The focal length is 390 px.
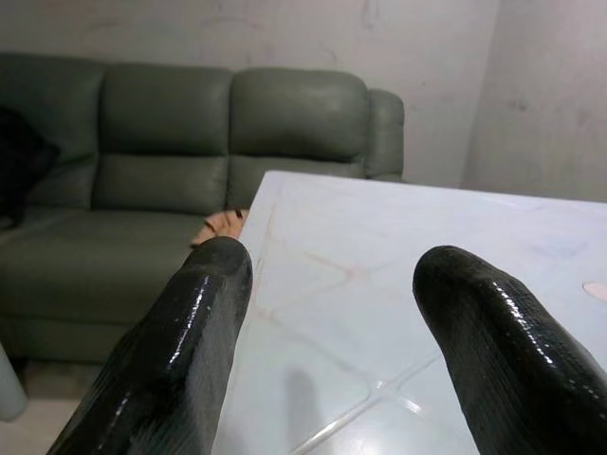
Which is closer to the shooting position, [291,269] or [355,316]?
[355,316]

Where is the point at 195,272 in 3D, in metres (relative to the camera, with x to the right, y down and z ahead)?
(-0.023, 0.009, 0.077)

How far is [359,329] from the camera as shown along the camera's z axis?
0.990 feet

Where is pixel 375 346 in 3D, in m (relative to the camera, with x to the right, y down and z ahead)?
(0.048, 0.089, 0.284)

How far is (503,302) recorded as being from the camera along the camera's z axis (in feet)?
0.228

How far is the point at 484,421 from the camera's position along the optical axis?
0.071m

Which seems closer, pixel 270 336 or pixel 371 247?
pixel 270 336

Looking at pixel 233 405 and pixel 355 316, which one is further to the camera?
pixel 355 316

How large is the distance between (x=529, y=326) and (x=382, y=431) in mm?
179

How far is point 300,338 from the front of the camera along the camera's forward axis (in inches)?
11.23

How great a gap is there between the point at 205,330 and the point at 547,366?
53mm

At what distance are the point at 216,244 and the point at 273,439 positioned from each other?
0.150 metres

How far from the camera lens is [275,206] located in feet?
1.931

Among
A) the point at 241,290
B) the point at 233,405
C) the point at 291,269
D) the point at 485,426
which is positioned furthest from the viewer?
the point at 291,269

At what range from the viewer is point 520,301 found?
69mm

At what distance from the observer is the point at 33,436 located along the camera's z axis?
94.6 cm

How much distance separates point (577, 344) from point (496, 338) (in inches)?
0.46

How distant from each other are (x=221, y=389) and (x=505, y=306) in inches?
2.21

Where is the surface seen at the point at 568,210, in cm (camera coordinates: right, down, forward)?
(52.1, -2.9, 78.0)

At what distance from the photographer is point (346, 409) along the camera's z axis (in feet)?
0.745

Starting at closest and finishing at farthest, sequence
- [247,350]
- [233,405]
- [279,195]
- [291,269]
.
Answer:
1. [233,405]
2. [247,350]
3. [291,269]
4. [279,195]

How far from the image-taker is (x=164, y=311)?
0.066 metres
